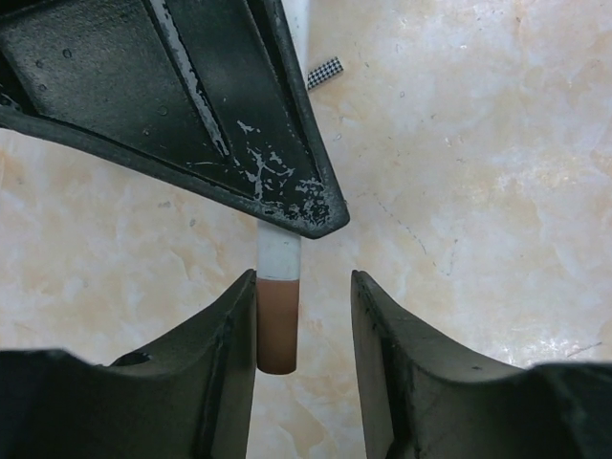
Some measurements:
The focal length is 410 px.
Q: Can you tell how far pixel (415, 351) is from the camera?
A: Along the camera's viewing axis, pixel (415, 351) is 7.8 cm out.
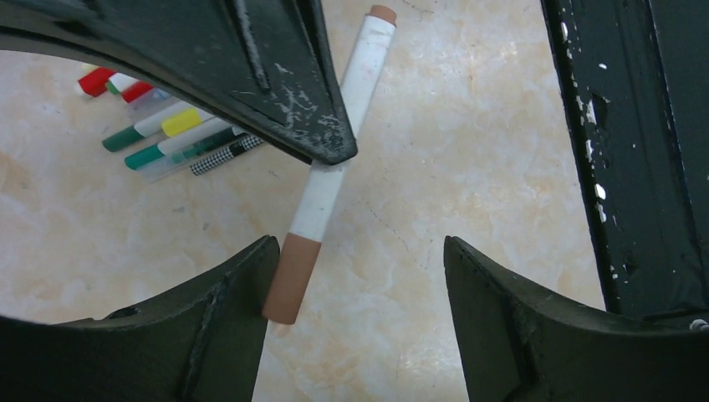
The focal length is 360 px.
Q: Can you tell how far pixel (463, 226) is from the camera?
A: Along the camera's viewing axis, pixel (463, 226) is 27.6 cm out.
